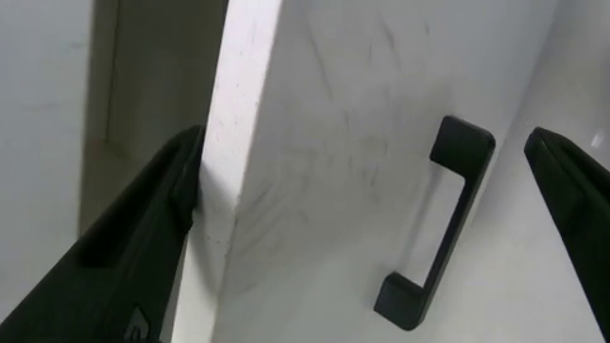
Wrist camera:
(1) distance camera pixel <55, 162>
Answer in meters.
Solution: 0.147 m
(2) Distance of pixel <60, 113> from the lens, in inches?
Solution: 5.6 in
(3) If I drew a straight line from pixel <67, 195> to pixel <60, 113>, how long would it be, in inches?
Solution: 1.2 in
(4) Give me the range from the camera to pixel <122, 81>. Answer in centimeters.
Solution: 15.0 cm
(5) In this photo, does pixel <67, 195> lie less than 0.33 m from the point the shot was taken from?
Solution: yes
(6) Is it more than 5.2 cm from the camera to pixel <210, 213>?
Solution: yes
